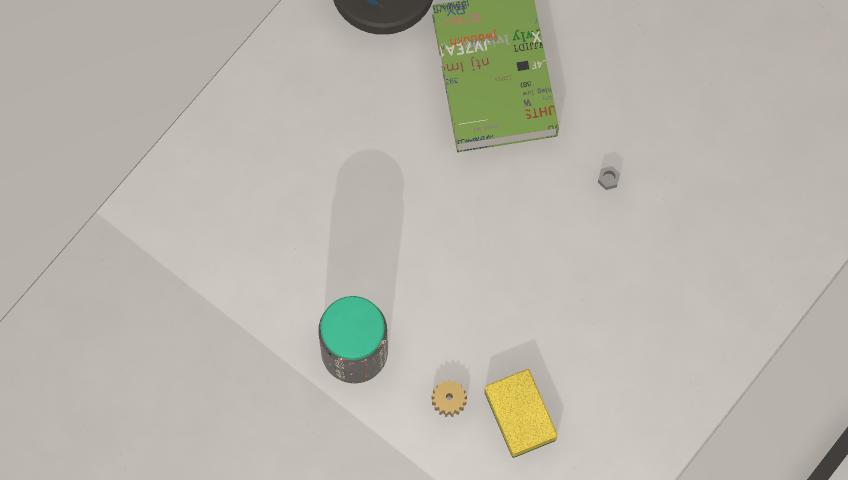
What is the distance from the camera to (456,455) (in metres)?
3.293

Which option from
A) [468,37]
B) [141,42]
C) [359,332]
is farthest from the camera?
[141,42]

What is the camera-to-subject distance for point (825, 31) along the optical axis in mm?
3455

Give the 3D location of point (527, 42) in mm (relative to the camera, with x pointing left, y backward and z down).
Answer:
(-135, -3410, -258)

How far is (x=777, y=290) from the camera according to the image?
3.355 metres

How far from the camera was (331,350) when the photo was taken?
3.198m

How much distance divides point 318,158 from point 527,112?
279mm

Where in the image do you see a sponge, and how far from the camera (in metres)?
(520,413), 3.277 metres

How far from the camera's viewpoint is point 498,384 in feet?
10.786

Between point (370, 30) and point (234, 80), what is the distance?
0.625 ft

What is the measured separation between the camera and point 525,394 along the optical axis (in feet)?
10.775

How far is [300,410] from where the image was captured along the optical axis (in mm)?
3308

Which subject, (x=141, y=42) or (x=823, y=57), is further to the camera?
(x=141, y=42)

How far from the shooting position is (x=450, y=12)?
3.422 meters

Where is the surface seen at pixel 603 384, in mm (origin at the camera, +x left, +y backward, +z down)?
(-228, -3320, 184)

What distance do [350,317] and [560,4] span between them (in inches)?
21.78

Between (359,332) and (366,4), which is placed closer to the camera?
(359,332)

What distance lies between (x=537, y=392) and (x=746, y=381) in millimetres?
270

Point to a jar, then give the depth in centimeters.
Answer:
(353, 339), 319.8 centimeters
